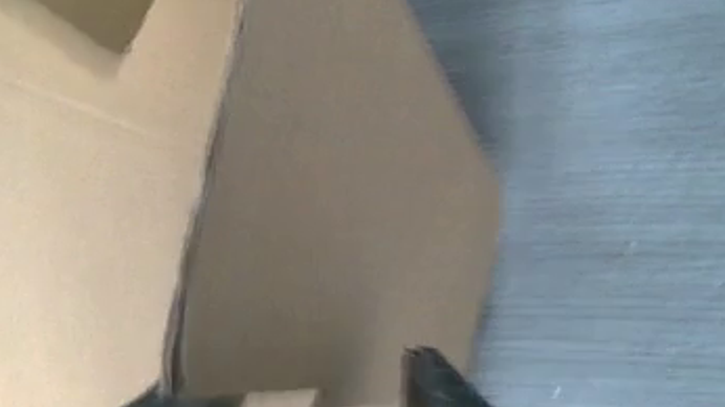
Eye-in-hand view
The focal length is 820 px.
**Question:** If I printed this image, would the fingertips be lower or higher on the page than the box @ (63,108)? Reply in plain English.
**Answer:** The fingertips are lower in the image.

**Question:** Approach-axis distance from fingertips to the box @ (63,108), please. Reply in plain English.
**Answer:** 15.6 centimeters from the fingertips.

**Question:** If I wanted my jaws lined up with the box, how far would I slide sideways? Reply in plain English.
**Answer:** Looks like 9.8 centimeters left.

